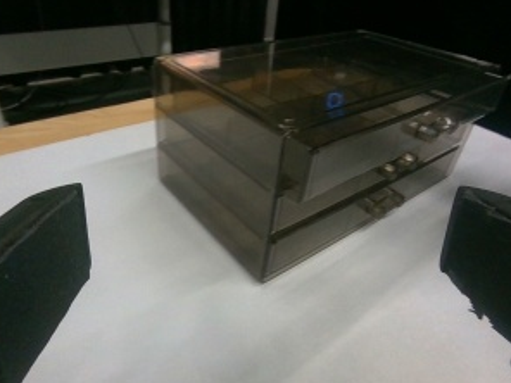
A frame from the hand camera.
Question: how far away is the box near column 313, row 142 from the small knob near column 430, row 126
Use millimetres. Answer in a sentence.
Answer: The straight-line distance between the small knob near column 430, row 126 and the box near column 313, row 142 is 104 millimetres.

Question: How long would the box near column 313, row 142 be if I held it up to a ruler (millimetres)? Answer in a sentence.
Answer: The overall length of the box near column 313, row 142 works out to 262 millimetres.

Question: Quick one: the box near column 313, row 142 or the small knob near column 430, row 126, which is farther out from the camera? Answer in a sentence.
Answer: Given the small knob near column 430, row 126 and the box near column 313, row 142, the farther one from the lens is the small knob.

